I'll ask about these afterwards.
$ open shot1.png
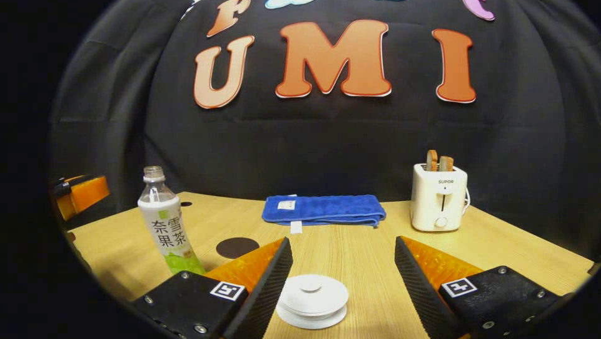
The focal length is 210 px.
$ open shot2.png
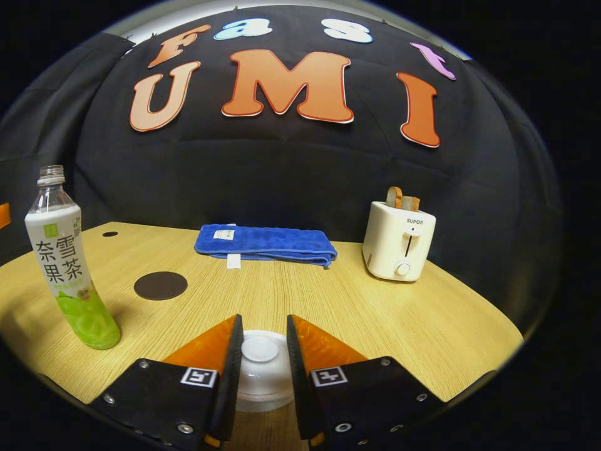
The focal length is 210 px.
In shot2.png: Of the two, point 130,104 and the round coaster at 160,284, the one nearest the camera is the round coaster at 160,284.
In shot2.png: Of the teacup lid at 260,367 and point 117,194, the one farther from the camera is point 117,194.
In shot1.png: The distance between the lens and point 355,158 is 651 mm.
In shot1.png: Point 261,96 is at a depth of 671 mm.
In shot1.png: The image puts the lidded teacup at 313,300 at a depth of 190 mm.
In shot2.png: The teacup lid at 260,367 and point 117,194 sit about 841 mm from each other.
